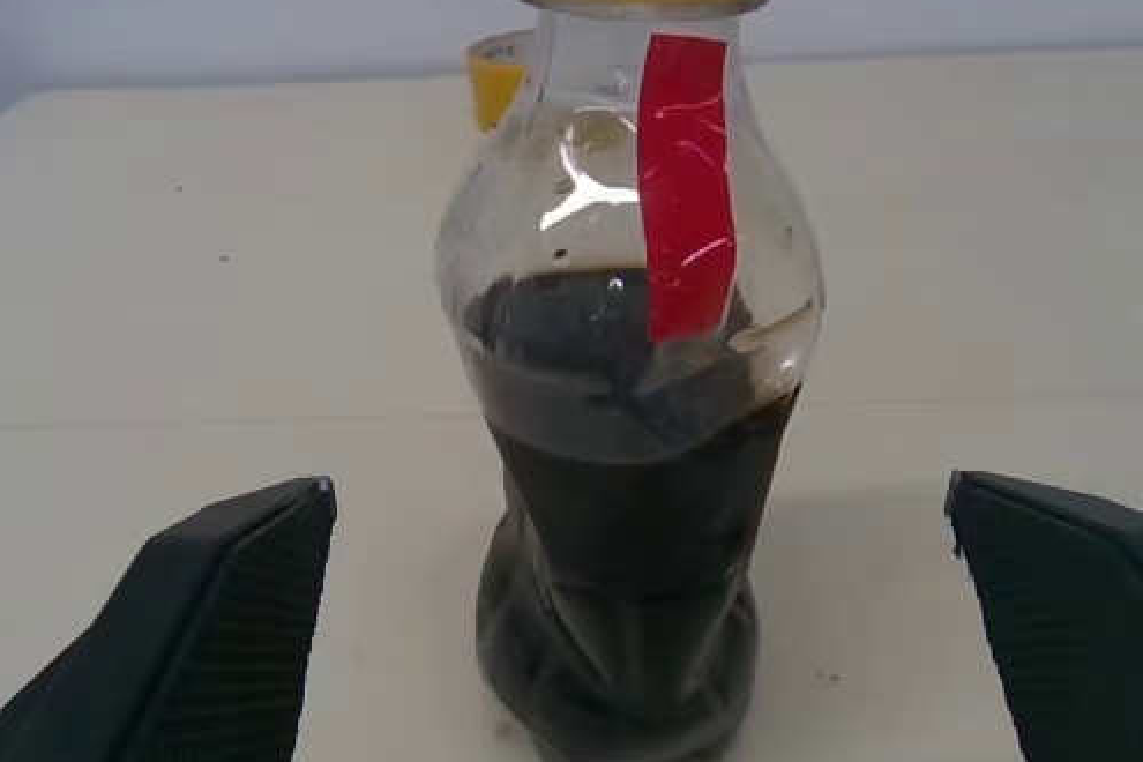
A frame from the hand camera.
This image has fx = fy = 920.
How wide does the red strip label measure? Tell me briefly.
Looks like 1.1 centimetres.
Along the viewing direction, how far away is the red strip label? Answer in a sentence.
That's 10.9 centimetres.
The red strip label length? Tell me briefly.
3.6 centimetres.
